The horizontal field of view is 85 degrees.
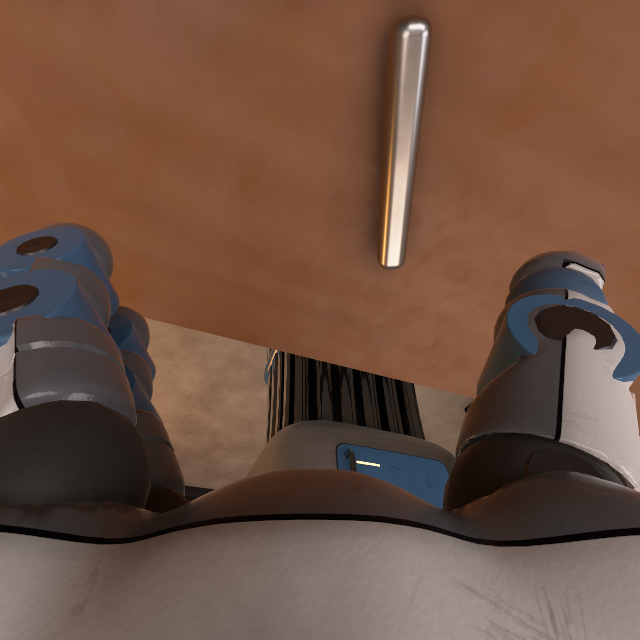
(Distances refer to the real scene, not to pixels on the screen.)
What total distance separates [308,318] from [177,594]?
0.909 ft

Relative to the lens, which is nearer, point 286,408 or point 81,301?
point 81,301

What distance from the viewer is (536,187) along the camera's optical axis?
229mm

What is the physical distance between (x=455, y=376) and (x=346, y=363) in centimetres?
11.7

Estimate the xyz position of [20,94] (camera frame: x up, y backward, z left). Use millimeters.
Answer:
(122, -189, 162)

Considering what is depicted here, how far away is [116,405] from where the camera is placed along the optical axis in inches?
2.30

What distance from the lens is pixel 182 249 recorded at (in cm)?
25.6

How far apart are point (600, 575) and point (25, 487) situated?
62mm

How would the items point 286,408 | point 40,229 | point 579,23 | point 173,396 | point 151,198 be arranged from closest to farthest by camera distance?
1. point 40,229
2. point 579,23
3. point 151,198
4. point 286,408
5. point 173,396

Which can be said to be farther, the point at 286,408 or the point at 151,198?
the point at 286,408

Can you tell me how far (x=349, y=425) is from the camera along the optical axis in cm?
54.2

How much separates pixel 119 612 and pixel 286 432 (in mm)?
503

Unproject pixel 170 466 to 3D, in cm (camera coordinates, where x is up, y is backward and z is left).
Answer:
(-3.3, -8.0, 3.4)

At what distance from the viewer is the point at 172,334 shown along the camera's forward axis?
4.814ft

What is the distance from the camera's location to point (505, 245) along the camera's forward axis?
0.847ft

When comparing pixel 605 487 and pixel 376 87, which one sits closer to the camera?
pixel 605 487

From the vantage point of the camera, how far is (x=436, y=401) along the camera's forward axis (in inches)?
72.36

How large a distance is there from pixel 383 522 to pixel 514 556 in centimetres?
1.6

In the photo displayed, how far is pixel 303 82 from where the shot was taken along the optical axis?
18.7cm

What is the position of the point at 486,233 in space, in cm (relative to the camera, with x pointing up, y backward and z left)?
(6.2, -25.1, -12.0)

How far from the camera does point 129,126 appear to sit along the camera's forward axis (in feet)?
0.658

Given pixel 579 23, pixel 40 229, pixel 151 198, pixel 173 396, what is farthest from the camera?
pixel 173 396

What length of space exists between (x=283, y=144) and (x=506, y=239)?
17.1 cm
